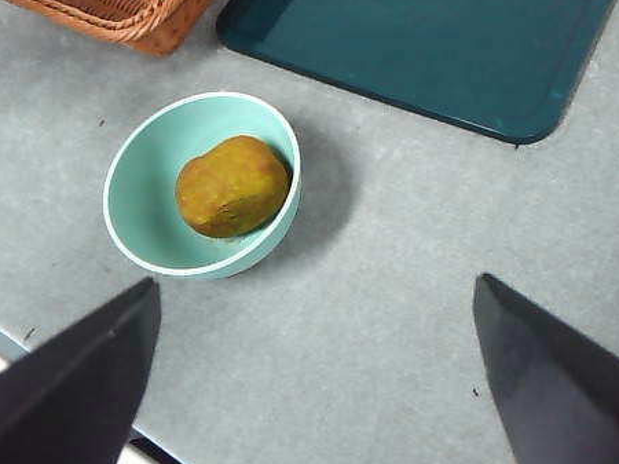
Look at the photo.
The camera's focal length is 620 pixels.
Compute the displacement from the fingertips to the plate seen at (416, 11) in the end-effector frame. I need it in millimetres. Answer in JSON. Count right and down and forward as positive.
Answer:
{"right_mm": 73, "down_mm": 0, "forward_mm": 356}
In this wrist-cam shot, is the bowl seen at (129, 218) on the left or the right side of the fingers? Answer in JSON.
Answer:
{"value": "left"}
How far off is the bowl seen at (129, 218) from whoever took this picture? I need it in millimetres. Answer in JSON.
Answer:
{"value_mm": 375}
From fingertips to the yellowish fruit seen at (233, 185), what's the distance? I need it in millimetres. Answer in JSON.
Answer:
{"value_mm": 247}
